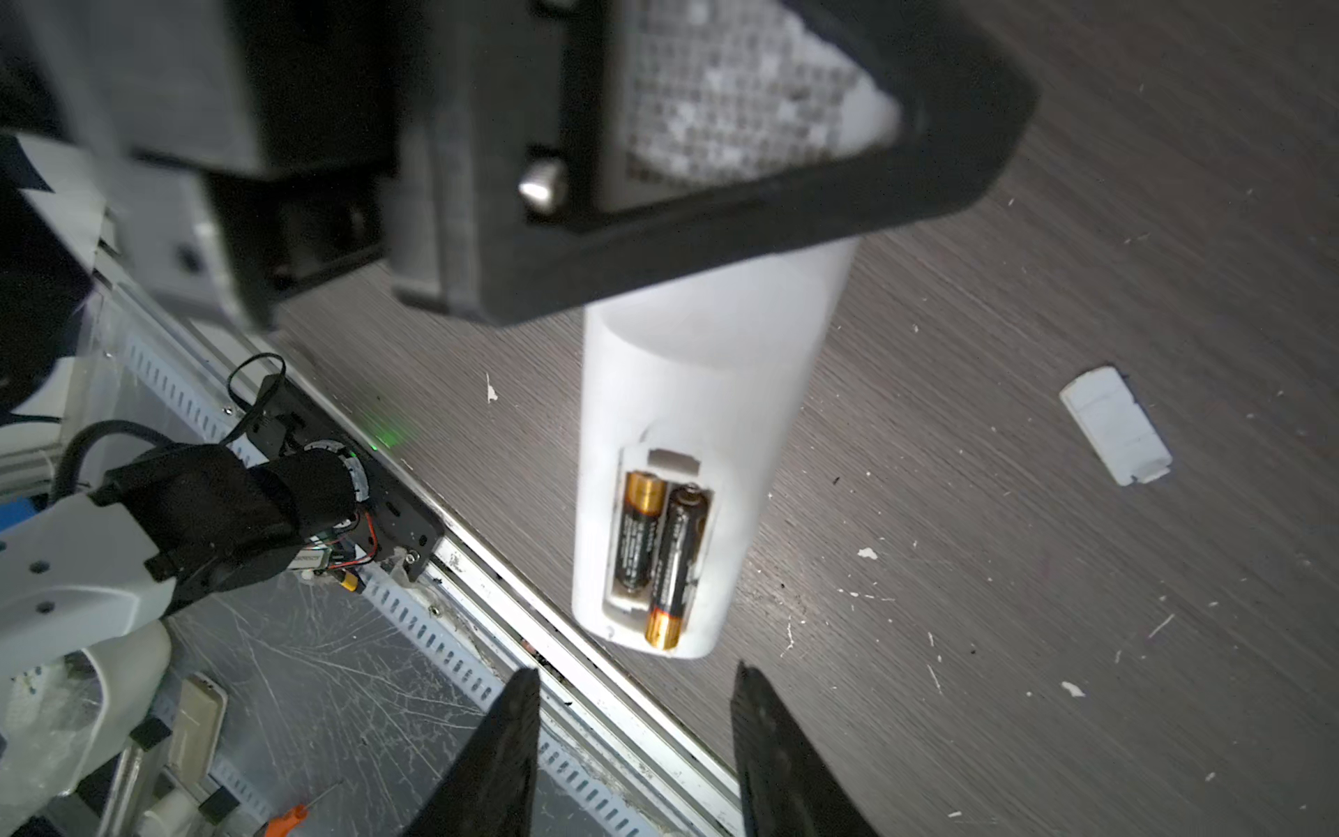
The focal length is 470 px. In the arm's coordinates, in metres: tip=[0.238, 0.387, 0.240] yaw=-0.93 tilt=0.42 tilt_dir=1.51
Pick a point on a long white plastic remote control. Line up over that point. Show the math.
Long white plastic remote control: pixel (696, 377)
Going straight down, the gripper lands at: (675, 600)
Offset right in the image: about 0.008 m
Offset up in the image: about 0.058 m
Image right, in the arm's axes = (cos(yaw), sin(yaw)) = (cos(-0.93), sin(-0.93)) = (0.598, -0.802)
Image up, in the arm's axes = (-sin(yaw), cos(yaw)) = (0.802, 0.598)
Move = offset right * image right + offset up * image up = 0.008 * (0.598, -0.802) + 0.058 * (0.802, 0.598) = (0.051, 0.028) m
Goal = tip + move = (0.238, 0.387) + (0.051, 0.028) = (0.289, 0.415) m
Length of the move = sqrt(0.051^2 + 0.028^2) = 0.058 m
Lined up to begin with (within 0.02 m)? 0.058 >= 0.02, so no
